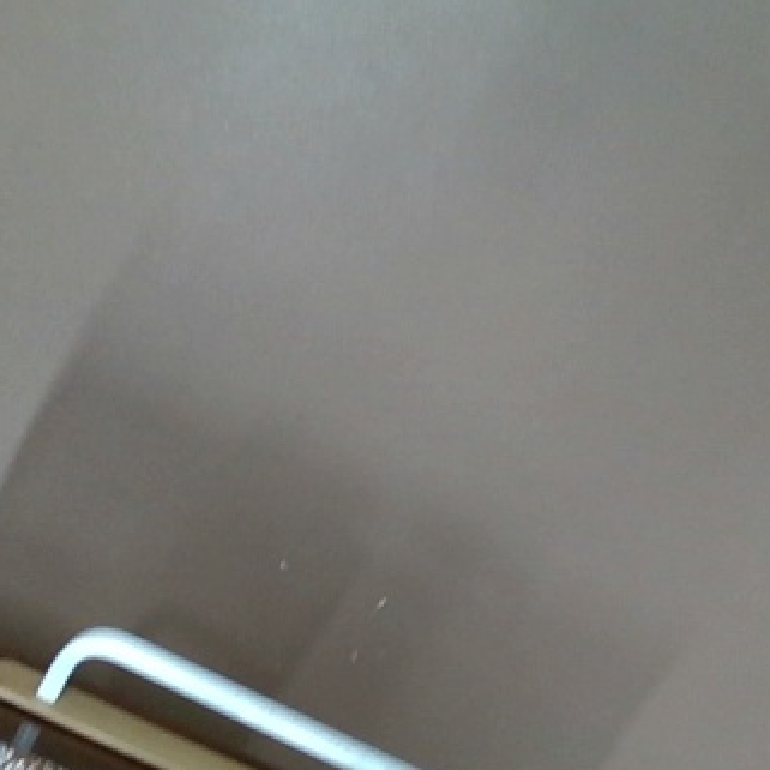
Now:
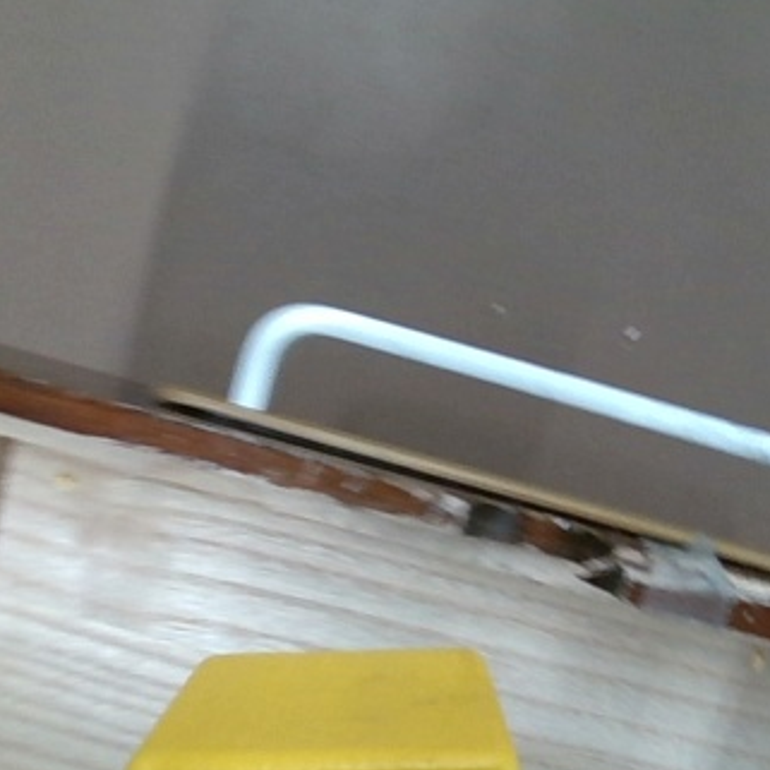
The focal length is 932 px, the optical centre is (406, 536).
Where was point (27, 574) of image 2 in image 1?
out of view
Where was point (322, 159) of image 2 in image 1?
[166, 425]
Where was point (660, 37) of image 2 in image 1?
[442, 397]
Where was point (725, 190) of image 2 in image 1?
[470, 514]
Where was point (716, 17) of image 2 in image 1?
[485, 393]
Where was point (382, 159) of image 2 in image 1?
[214, 436]
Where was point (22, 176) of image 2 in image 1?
out of view
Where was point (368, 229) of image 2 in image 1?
[192, 484]
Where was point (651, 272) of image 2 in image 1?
[404, 560]
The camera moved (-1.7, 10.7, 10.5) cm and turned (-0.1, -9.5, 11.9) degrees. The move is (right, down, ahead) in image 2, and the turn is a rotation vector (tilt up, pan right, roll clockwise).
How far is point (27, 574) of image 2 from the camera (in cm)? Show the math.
Match in image 1: out of view, so can't triangulate
Depth by eye ≈ 27.1 cm
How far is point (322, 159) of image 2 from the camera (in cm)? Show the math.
Match in image 1: (166, 425)
Lens distortion: small
Corrected for the turn = (166, 425) rotated by (0.1, 9.5, -11.9) degrees = (307, 461)
Shift in y = 461 - 159 = 302 px
Pixels from centre = 461 - 536 = -75 px
Depth = (focal length · move down - pixels from centre · move ahead) / shift = (932 · 10.7 - (-75) · 10.5) / 302 = (9972.4 - (-787.5)) / 302 = 10759.9 / 302 = 35.6 cm
